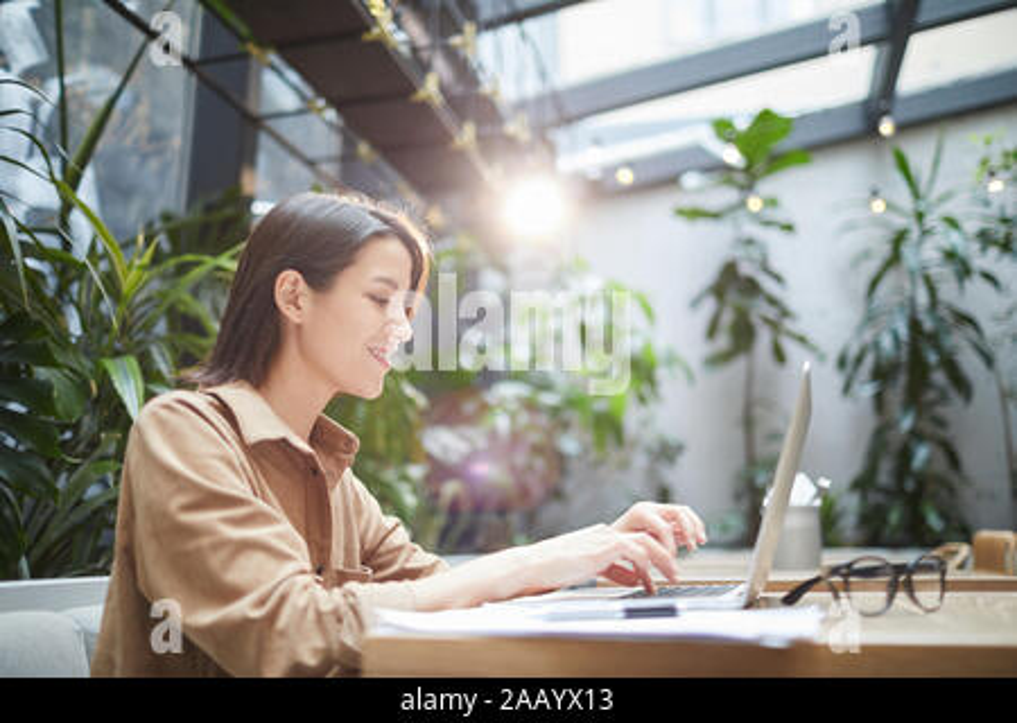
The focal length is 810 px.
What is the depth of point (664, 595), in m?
0.716
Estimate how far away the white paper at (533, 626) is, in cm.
54.1
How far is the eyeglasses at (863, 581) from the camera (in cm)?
76.9
